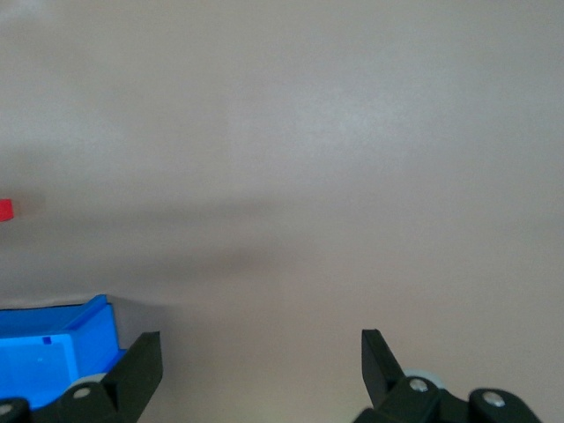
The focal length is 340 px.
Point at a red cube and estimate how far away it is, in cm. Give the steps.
Position in the image: (4, 211)
Endpoints: (7, 198), (7, 220)
Apparent span = 220 - 198 = 22 px
Real span: about 3.9 cm
Depth = focal length * real span / apparent span = 340 * 3.9 / 22 = 60.3 cm
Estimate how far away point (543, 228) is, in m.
0.59
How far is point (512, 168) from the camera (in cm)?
57.7
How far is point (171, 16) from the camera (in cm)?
55.0
